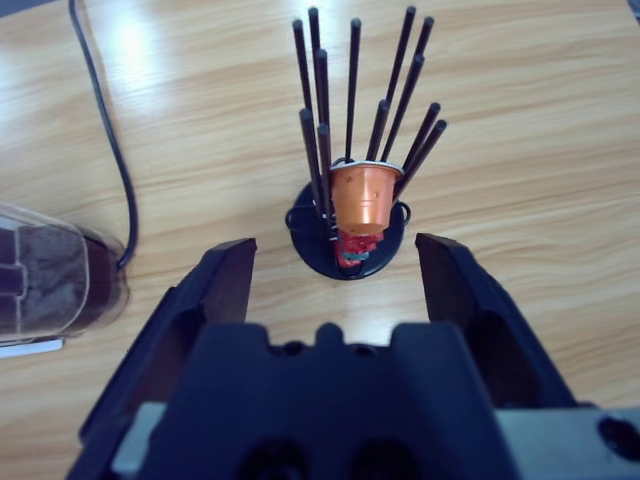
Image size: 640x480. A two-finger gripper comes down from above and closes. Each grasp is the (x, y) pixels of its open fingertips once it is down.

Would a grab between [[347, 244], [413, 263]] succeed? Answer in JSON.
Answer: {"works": false, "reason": "finger_hits_object"}

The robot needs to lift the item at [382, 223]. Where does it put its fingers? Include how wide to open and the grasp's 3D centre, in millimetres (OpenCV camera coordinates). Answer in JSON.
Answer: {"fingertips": [[289, 163], [445, 155]], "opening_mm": 74, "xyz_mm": [18, -45, 140]}

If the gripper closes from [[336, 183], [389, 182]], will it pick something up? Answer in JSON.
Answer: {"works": false, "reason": "misses"}

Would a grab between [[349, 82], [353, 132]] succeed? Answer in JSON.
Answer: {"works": false, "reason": "finger_hits_object"}

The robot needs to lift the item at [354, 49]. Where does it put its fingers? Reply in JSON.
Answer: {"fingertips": [[326, 87], [376, 87]]}

